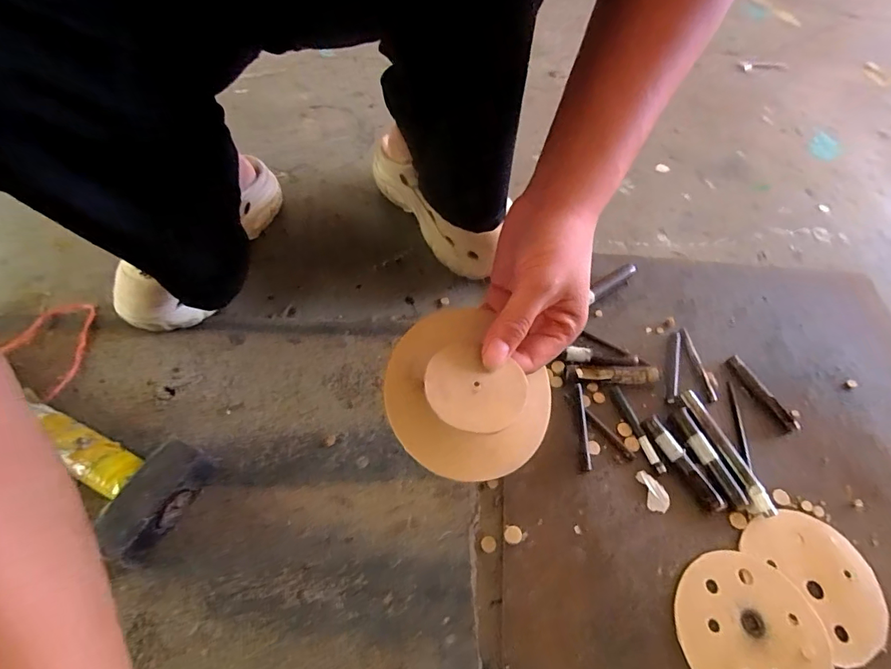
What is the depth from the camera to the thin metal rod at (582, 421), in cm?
41.9
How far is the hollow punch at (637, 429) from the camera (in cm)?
41.7
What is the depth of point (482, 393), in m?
0.245
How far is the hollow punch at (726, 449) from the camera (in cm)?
40.1
